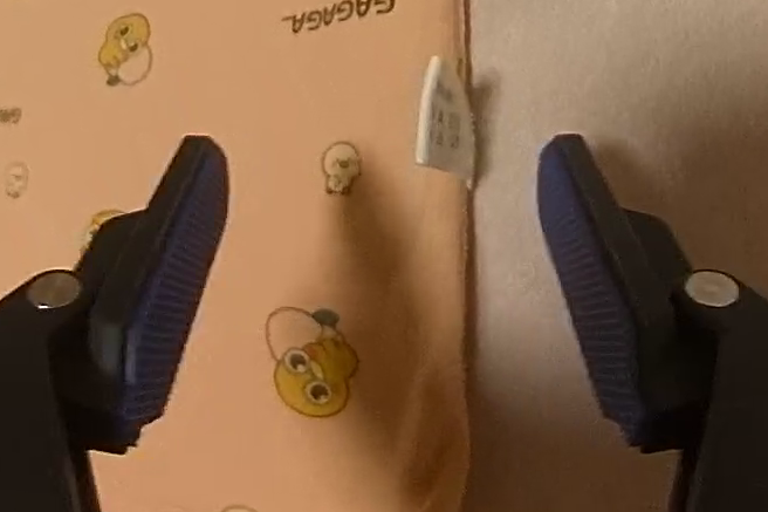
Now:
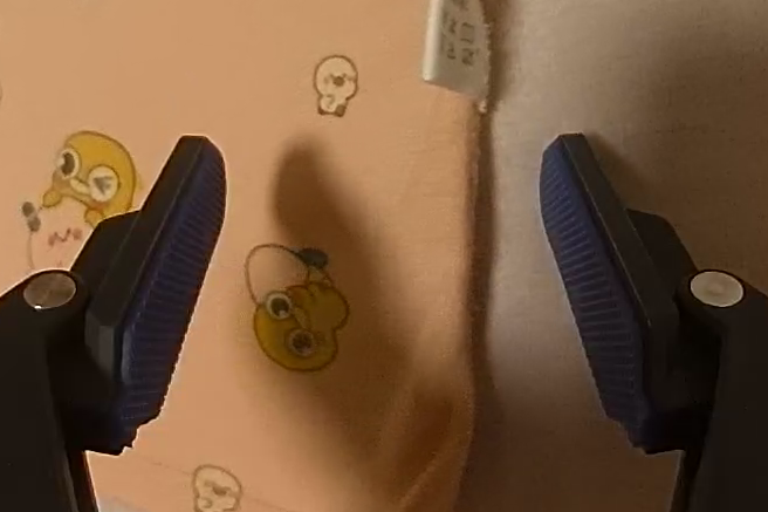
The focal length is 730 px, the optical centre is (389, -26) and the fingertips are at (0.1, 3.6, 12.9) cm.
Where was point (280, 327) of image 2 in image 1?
[298, 379]
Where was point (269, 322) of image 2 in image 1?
[288, 376]
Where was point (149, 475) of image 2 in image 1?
out of view
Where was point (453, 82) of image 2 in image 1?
[442, 164]
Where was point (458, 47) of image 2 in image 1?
[446, 134]
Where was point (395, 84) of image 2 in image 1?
[392, 167]
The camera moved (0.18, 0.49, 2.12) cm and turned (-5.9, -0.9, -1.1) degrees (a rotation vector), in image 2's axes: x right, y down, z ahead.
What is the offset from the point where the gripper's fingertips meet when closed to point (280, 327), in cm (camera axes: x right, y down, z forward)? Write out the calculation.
Same point in image 1: (298, 379)
Lens distortion: too large to triangulate
Depth ~ 12.7 cm
Right of the camera ~ -2.1 cm
Down from the camera ~ 6.7 cm
From the fingertips = (right, down, depth) - fingertips = (-2.1, 6.7, 12.7) - (0.1, 3.6, 12.9) = (-2.2, 3.1, -0.2) cm
Between the fingers? no
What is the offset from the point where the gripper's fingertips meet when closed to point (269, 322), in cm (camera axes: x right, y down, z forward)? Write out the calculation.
Same point in image 1: (288, 376)
Lens distortion: too large to triangulate
Depth ~ 12.9 cm
Right of the camera ~ -2.3 cm
Down from the camera ~ 6.8 cm
From the fingertips = (right, down, depth) - fingertips = (-2.3, 6.8, 12.9) - (0.1, 3.6, 12.9) = (-2.4, 3.2, 0.0) cm
Between the fingers? no
